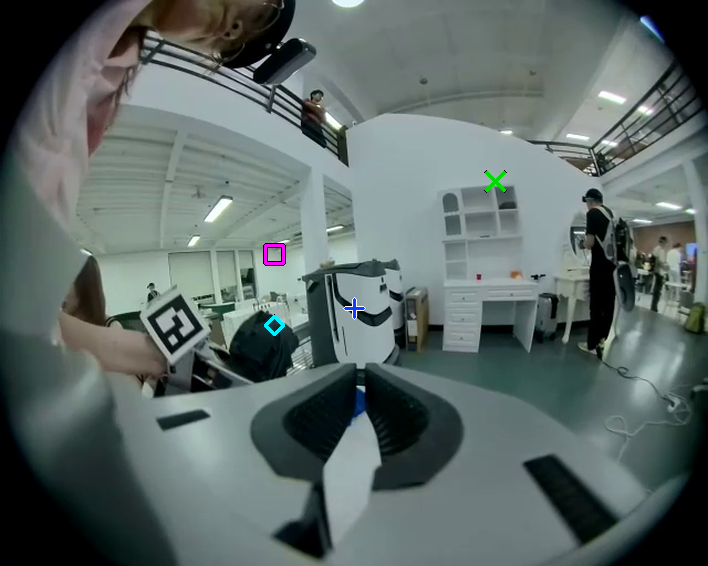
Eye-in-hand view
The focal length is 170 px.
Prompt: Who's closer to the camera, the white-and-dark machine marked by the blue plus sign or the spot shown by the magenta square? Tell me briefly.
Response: The white-and-dark machine marked by the blue plus sign is the nearer one.

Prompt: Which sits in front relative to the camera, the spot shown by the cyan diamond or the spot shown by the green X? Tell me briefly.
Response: the spot shown by the cyan diamond

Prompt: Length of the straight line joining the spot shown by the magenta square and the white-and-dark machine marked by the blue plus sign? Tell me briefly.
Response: Around 5.37 meters.

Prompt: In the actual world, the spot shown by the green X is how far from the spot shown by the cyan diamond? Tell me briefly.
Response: Somewhere around 2.61 meters.

